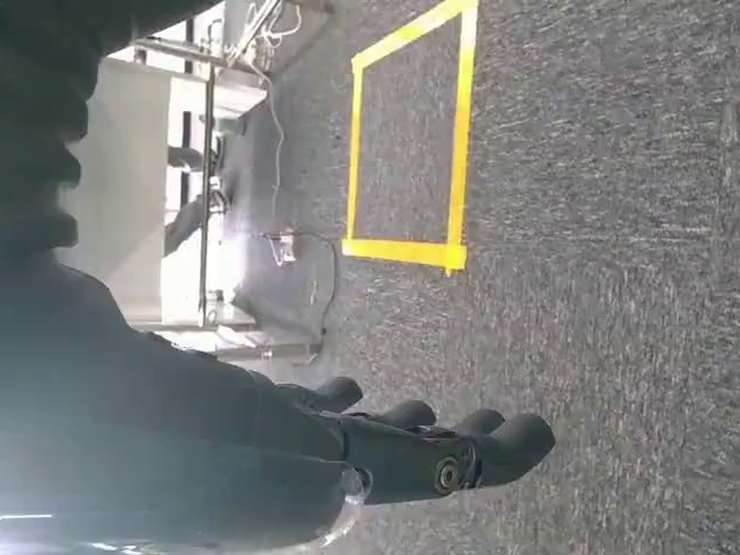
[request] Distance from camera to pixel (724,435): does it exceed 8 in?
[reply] yes
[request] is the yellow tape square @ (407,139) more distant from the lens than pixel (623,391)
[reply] yes
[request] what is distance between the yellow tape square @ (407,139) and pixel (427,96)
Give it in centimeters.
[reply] about 9 cm
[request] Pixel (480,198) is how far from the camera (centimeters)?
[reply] about 77 cm
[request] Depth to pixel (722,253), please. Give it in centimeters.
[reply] about 46 cm
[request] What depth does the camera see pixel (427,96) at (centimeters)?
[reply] about 93 cm
